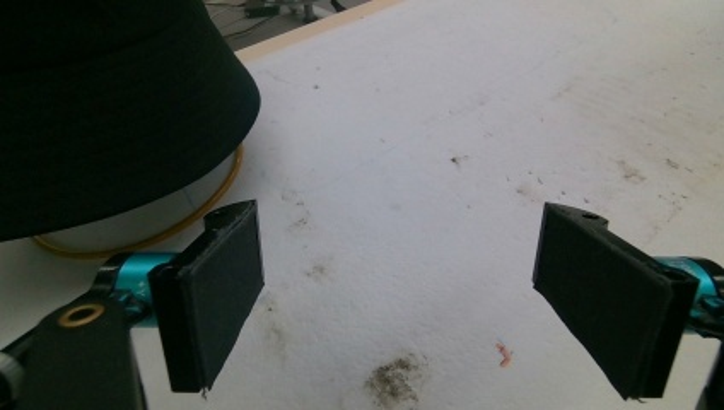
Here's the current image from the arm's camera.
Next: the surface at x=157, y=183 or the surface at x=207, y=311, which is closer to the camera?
Between the surface at x=157, y=183 and the surface at x=207, y=311, the one closer to the camera is the surface at x=207, y=311.

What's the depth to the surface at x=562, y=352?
The depth of the surface at x=562, y=352 is 0.175 m.

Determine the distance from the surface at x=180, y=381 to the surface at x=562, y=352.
distance from the surface at x=180, y=381 to the surface at x=562, y=352 is roughly 0.172 m

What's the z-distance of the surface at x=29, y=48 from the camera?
The surface at x=29, y=48 sits 0.145 m from the camera.

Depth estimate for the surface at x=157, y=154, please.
Along the camera's viewing axis, the surface at x=157, y=154 is 0.178 m out.

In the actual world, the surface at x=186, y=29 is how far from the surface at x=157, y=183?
The straight-line distance between the surface at x=186, y=29 and the surface at x=157, y=183 is 0.084 m.

